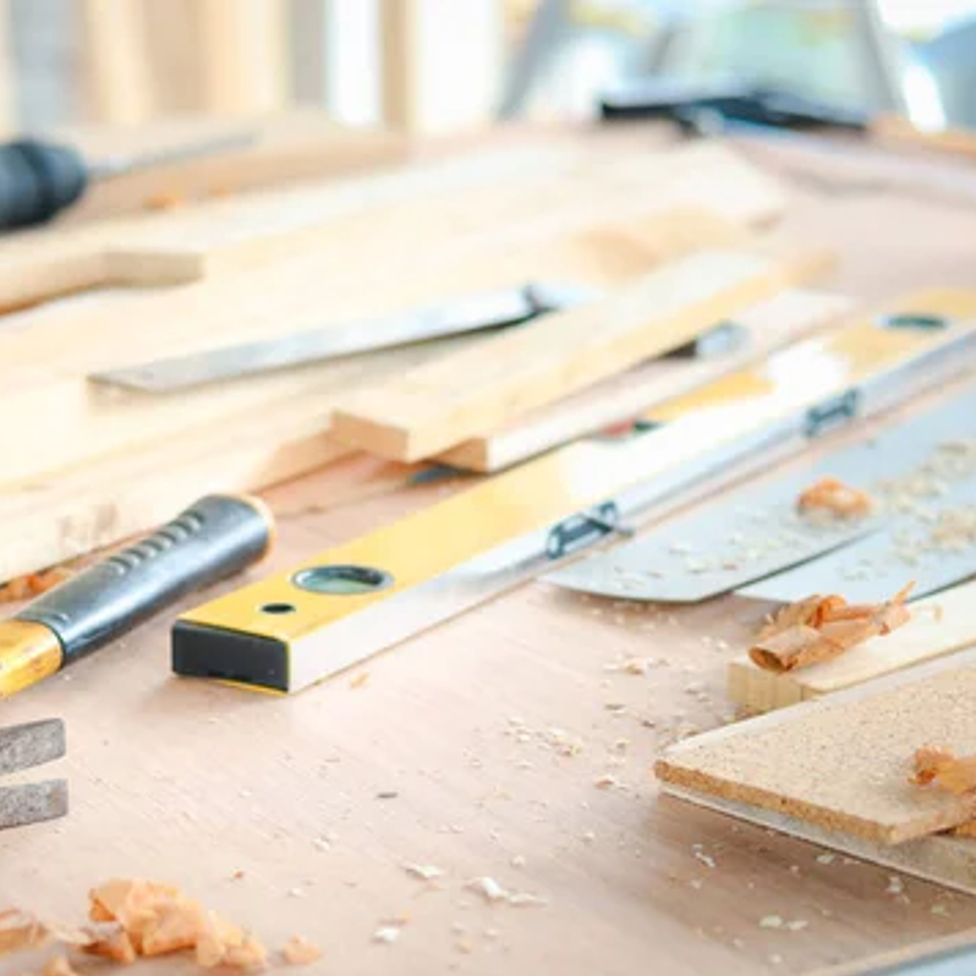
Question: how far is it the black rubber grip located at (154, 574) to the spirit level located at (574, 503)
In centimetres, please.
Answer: roughly 20.5 cm

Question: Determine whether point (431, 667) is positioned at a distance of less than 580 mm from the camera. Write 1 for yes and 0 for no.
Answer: 0

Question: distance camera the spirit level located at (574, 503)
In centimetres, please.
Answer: roughly 142.5 cm

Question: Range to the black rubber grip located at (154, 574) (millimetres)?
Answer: roughly 1336 mm

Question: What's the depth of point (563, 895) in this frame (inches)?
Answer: roughly 44.4 in

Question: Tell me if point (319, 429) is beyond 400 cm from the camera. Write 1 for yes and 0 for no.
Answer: 0

